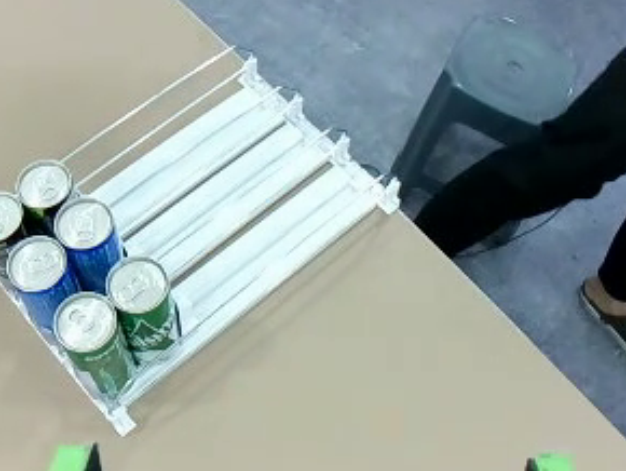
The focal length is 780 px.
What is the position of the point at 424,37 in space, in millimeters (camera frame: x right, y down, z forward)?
(319, -566, 2162)

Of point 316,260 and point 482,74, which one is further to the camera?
point 482,74

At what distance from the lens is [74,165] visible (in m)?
0.833

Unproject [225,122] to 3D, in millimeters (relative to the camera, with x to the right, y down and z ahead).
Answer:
(-99, -129, 869)

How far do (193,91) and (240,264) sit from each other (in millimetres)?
235

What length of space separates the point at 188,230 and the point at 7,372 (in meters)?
0.236

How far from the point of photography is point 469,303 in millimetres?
787

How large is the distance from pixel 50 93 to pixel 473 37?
1.012m

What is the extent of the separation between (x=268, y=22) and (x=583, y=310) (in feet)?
3.788

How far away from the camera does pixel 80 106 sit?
87.1 cm

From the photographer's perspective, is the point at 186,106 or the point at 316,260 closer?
the point at 316,260

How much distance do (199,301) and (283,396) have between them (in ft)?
0.416

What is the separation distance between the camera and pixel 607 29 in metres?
2.257

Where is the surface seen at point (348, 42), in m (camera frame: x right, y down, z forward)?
(0.101, -0.542, 2.129)

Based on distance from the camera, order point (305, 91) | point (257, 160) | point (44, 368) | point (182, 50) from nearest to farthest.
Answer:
1. point (44, 368)
2. point (257, 160)
3. point (182, 50)
4. point (305, 91)

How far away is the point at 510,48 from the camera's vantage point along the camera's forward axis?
62.77 inches

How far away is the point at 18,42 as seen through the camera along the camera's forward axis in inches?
36.02

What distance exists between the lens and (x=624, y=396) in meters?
1.735

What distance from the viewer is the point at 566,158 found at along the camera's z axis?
123.3cm

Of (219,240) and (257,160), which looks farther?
(257,160)

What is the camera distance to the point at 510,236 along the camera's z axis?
1883mm

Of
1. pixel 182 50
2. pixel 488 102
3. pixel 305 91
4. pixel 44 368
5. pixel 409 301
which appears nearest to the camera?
pixel 44 368

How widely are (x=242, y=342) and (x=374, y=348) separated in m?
0.129
